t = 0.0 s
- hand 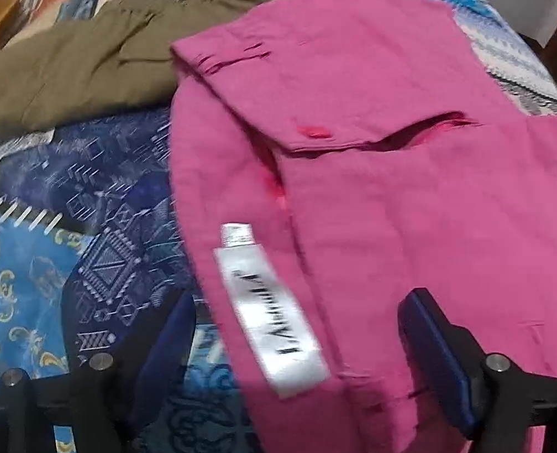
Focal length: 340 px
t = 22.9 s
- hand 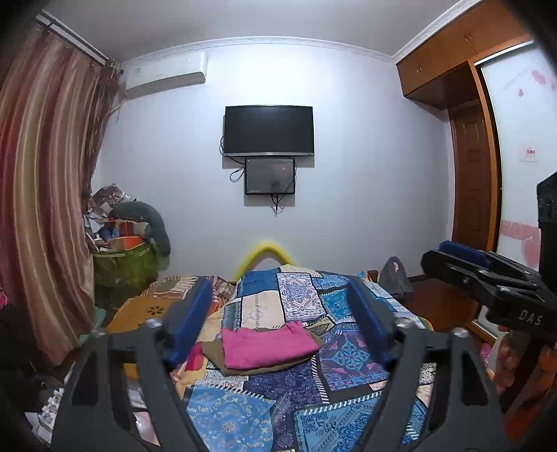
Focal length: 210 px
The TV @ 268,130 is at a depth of 161.8 centimetres.
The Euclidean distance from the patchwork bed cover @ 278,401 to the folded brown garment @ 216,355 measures 25.2 centimetres.
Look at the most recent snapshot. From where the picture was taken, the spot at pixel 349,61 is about 162.5 centimetres away.
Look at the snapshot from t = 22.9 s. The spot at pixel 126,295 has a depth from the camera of 134.5 centimetres.
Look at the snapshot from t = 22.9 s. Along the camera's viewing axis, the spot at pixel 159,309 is 81.1 centimetres out.
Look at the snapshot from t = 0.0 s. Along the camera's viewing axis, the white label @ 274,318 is 10.5 centimetres out.
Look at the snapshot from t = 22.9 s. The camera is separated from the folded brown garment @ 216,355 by 52.3 centimetres.
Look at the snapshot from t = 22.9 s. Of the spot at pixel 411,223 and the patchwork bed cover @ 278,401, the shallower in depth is the patchwork bed cover @ 278,401.
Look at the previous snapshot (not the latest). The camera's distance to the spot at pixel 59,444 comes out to 11.0 centimetres.
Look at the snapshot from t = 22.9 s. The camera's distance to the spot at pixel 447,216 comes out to 199.2 centimetres.
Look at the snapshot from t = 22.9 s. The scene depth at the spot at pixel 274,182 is 168.1 centimetres.
